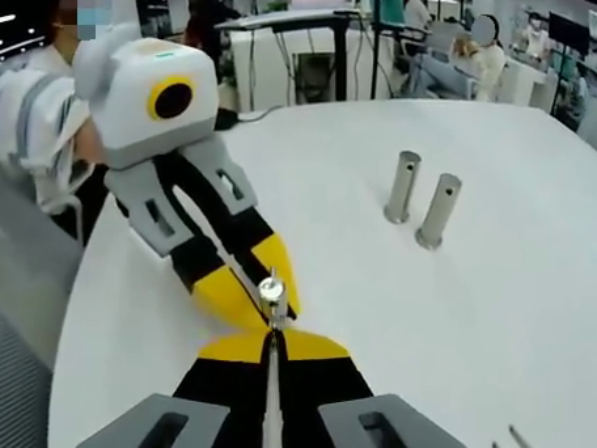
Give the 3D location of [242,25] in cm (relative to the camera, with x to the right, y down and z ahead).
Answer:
(-9.2, -36.5, 40.9)

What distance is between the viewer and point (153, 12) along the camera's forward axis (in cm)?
356.2

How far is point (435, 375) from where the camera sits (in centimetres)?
14.6

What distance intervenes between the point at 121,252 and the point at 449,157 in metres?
0.414

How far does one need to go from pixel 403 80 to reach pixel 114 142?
236.3cm

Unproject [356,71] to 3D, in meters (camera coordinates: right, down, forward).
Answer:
(0.434, -1.048, 1.700)

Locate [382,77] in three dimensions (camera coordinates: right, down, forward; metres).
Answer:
(0.665, -1.076, 1.816)

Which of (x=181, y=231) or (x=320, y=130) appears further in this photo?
(x=320, y=130)

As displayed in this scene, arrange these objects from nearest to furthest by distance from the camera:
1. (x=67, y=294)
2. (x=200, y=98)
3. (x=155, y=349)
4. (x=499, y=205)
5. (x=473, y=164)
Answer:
(x=200, y=98) < (x=155, y=349) < (x=67, y=294) < (x=499, y=205) < (x=473, y=164)

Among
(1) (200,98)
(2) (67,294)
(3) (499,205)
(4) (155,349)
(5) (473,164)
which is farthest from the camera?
(5) (473,164)

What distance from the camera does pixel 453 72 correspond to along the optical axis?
1545 mm

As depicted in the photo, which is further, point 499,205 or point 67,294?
point 499,205

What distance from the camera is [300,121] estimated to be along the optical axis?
422mm

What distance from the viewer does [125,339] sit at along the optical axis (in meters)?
0.161

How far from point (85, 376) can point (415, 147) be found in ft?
1.460

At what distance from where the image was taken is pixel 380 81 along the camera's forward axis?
5.968ft

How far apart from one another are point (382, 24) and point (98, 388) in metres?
1.942

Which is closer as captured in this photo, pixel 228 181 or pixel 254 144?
pixel 228 181

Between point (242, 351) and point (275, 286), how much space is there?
44 millimetres

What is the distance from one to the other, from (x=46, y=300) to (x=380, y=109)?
1.828ft

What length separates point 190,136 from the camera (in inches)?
6.15

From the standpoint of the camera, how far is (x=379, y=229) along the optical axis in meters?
0.244

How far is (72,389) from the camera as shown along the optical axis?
122 millimetres
